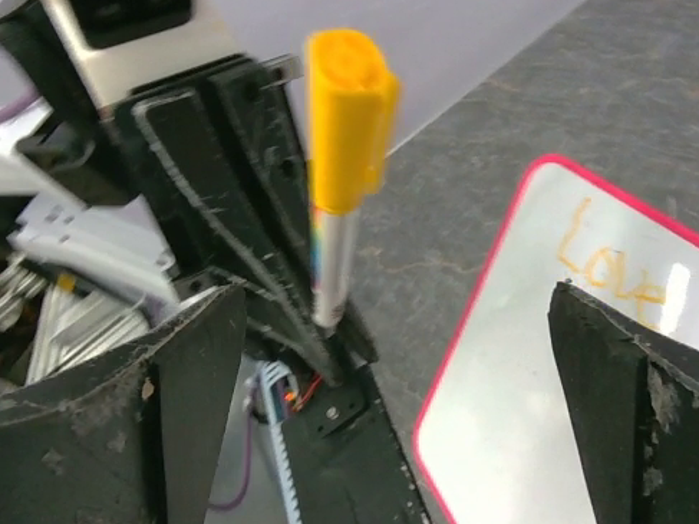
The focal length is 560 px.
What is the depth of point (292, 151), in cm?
22.3
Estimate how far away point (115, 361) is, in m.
0.10
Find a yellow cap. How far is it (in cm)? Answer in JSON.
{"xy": [352, 88], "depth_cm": 8.7}
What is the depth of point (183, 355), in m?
0.11
